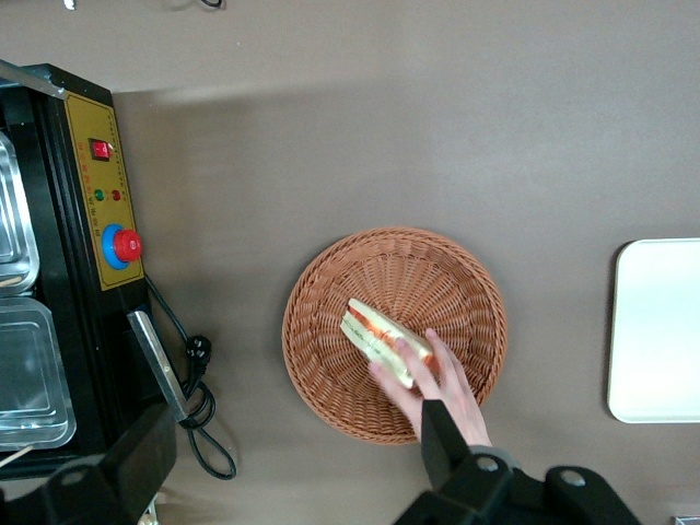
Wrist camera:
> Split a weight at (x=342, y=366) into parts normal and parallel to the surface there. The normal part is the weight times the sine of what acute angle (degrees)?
Approx. 86°.
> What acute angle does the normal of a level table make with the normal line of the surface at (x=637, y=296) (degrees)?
Approx. 1°.
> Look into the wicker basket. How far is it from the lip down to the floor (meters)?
Approx. 0.05 m.
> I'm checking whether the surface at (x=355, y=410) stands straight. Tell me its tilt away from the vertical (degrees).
Approx. 29°.
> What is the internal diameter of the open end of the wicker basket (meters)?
Approx. 0.27 m.
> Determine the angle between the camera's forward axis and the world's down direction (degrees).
Approx. 8°.
